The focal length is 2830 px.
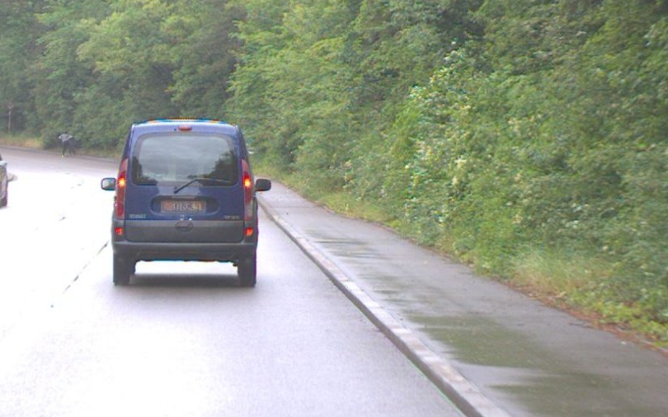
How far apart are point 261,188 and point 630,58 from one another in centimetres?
426

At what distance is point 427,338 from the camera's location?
21893 millimetres

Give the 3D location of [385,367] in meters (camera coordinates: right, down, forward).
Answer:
(0.37, 1.11, 19.99)

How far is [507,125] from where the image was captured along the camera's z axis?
39.5 metres

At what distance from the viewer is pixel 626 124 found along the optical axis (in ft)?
106

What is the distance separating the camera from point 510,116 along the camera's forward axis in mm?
39417

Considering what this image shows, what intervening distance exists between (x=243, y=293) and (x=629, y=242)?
13.4 ft

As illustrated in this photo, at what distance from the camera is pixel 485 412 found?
16.6 metres

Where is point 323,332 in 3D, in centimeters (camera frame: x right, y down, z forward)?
(-9, 104, 2369)

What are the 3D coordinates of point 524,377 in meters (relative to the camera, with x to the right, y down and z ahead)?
(1.22, 1.08, 18.13)

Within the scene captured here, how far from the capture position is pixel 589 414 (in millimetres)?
15718

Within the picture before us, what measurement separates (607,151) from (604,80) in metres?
2.26

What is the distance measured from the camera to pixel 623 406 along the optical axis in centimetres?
1646

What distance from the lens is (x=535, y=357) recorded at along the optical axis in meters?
19.7

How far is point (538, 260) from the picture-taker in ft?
103
